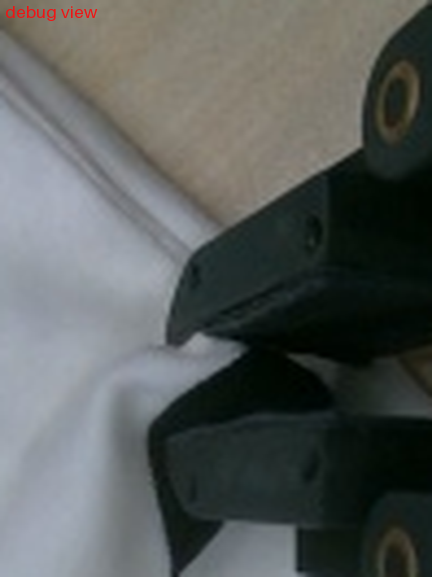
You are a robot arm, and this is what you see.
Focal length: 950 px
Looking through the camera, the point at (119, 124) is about 11.4 centimetres away.
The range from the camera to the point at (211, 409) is 9.4 centimetres.
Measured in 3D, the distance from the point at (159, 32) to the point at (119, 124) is 2.1 centimetres.
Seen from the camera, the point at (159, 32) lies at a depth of 13.0 centimetres.
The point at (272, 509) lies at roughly 7.8 centimetres from the camera.
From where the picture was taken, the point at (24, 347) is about 11.6 centimetres away.
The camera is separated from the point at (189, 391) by 9.6 centimetres.
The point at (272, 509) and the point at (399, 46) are 3.7 centimetres apart.
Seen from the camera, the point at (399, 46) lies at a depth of 7.6 centimetres.
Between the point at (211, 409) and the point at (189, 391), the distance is 0.3 centimetres.
